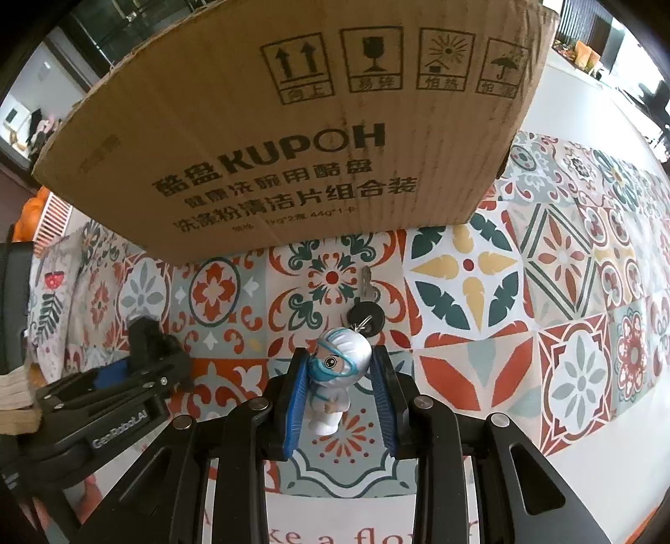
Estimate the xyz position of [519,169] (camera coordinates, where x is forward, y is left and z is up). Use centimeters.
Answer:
(16.8, -15.9, 10.4)

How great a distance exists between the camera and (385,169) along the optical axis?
3.96 inches

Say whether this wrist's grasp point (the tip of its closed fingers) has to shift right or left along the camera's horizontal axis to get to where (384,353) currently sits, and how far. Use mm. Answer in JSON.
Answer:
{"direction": "right", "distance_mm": 19}

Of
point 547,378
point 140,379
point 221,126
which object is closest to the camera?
point 221,126

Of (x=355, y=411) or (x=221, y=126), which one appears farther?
(x=355, y=411)

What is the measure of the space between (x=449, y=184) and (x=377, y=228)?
0.190 feet

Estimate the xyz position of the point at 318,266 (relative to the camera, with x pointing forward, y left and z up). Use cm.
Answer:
(17.1, 1.4, 1.4)

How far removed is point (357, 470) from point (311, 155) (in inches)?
6.82

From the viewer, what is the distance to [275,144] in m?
0.081

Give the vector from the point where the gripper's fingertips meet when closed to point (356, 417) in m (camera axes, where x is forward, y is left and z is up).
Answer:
(0.013, -0.010, -0.042)

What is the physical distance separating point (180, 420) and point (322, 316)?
109mm

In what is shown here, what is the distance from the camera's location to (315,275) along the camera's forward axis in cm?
16.9

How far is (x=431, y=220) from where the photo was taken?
15.1 centimetres

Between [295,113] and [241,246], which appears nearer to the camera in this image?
[295,113]

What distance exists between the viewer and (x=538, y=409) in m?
0.122

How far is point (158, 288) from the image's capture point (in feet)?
0.621

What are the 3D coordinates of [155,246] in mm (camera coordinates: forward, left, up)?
(145, 127, 29)

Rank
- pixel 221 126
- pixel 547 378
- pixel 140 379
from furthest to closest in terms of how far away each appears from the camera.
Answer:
pixel 547 378 > pixel 140 379 > pixel 221 126

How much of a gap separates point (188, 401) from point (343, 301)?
0.142 m

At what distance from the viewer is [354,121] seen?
2.89 inches

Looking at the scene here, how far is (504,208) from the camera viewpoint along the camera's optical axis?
0.162 meters

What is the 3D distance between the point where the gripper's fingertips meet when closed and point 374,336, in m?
0.033

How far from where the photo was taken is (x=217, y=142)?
7.5 centimetres

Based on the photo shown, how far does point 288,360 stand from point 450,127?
152 mm

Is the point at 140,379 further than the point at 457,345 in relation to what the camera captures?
No

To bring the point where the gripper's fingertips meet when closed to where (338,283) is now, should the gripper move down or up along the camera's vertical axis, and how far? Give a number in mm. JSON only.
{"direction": "up", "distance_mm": 39}

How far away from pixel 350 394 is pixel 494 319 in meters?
0.103
